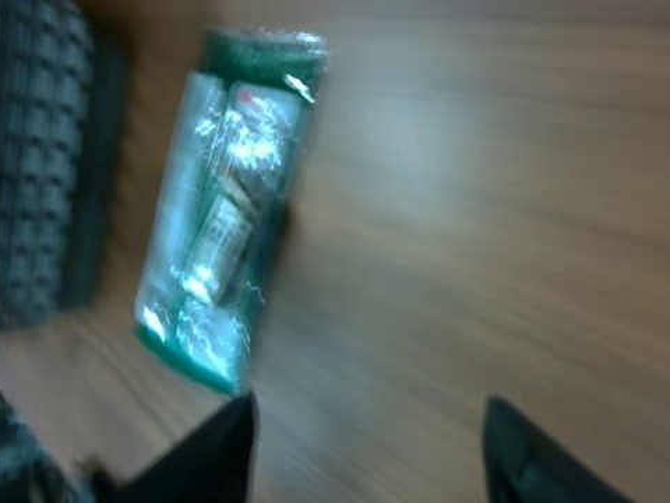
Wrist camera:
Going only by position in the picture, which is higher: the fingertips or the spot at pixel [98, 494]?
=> the fingertips
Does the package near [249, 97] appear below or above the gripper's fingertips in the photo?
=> above
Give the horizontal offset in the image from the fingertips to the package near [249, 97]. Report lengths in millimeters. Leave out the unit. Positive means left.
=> +96
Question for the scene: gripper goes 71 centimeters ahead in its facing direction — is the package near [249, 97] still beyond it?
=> nope
